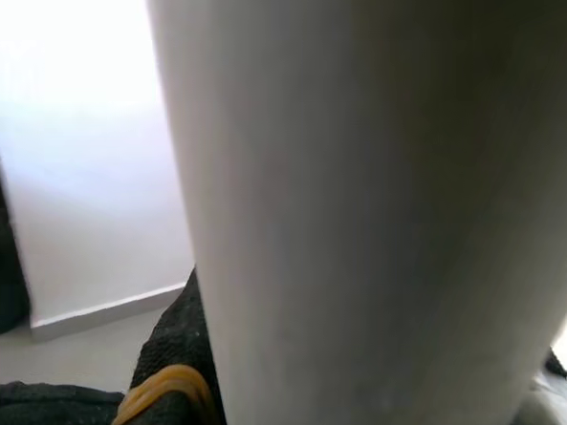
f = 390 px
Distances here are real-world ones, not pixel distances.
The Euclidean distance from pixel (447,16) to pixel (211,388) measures 0.06 m.
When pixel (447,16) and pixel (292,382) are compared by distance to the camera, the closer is pixel (447,16).
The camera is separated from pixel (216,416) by 0.07 m.
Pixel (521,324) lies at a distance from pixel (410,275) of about 0.02 m.
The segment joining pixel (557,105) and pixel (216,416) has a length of 0.07 m.
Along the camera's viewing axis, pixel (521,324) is 0.05 m out.
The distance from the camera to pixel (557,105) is 0.04 m.
